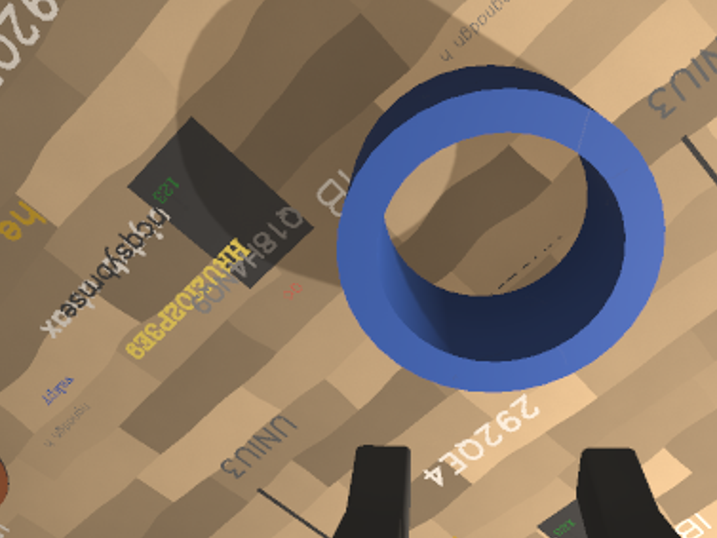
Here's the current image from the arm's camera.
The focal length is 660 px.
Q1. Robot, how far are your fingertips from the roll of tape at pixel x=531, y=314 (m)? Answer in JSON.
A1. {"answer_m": 0.140}

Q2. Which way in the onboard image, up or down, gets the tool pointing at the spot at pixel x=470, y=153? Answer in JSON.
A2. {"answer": "up"}

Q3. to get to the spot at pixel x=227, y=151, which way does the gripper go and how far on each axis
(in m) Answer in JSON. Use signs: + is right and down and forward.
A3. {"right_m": -0.083, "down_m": -0.012, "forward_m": 0.149}

